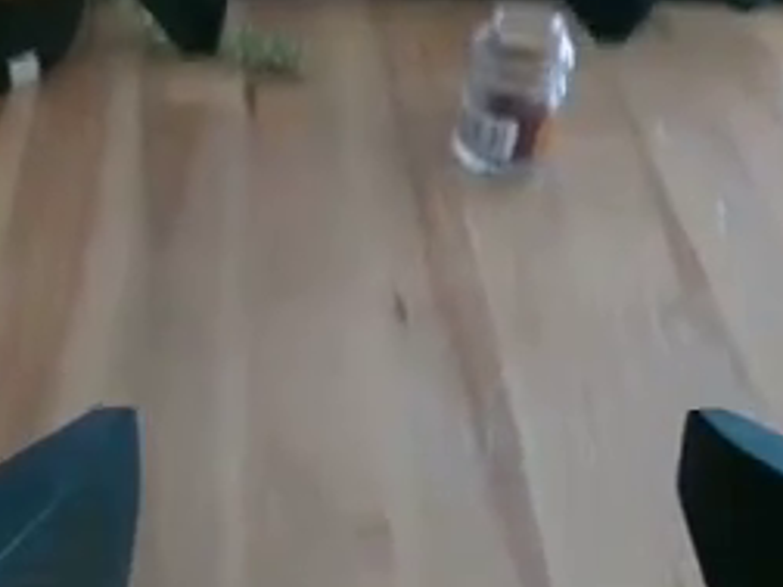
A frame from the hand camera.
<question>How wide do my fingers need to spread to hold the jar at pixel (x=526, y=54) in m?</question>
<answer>Around 0.039 m across.</answer>
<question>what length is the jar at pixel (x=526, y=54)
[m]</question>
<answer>0.066 m.</answer>
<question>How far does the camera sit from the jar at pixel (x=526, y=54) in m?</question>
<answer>Close to 0.387 m.</answer>
